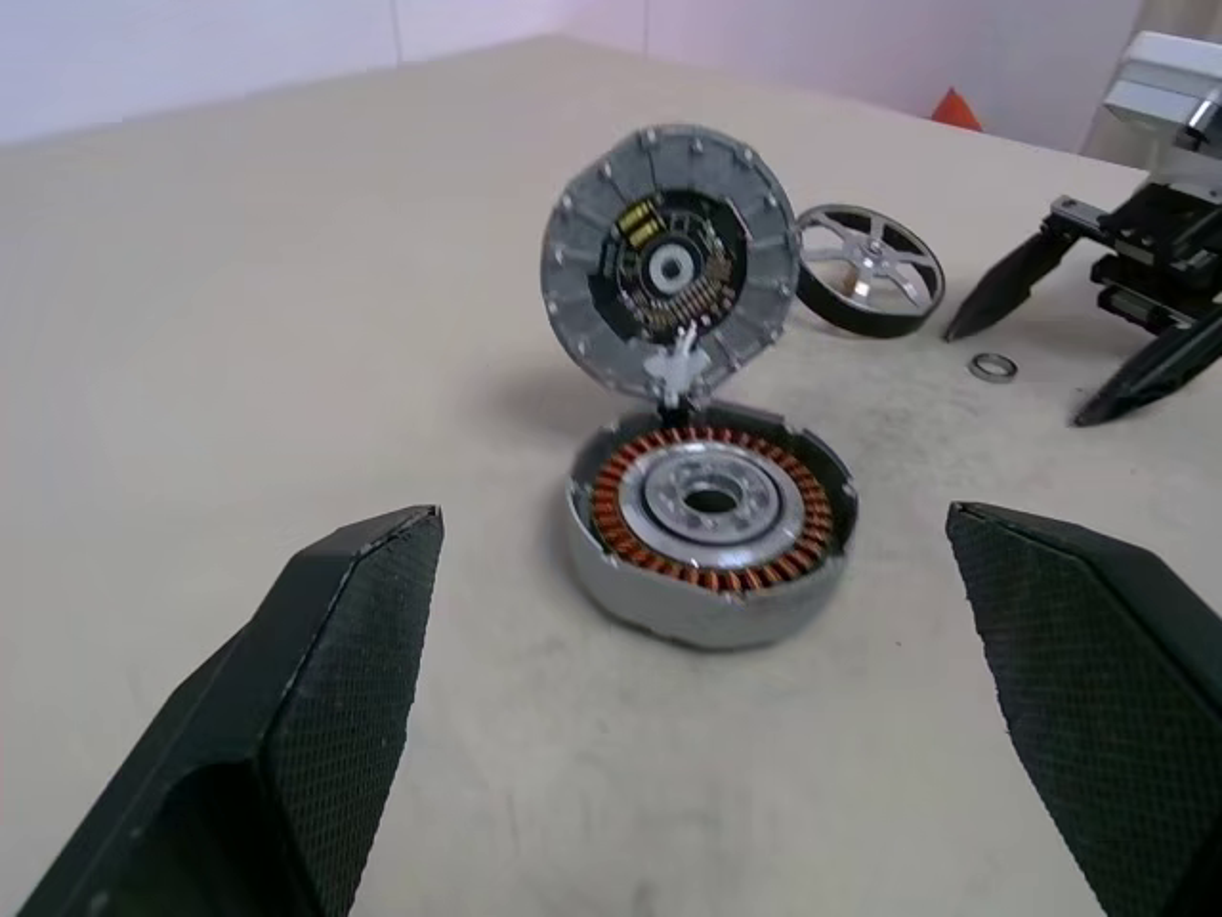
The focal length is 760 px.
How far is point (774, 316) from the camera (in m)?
0.230
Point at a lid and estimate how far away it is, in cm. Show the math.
Pixel: (669, 276)
Opposite edges: (566, 347), (775, 177)
Apparent size = √((775 - 566)² + (347 - 177)²) = 269 px
Real size ≈ 7.8 cm
Depth = focal length × real size / apparent size = 760 × 7.8 / 269 = 22.0 cm
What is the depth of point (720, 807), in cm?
17.5
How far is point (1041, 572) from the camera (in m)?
0.082
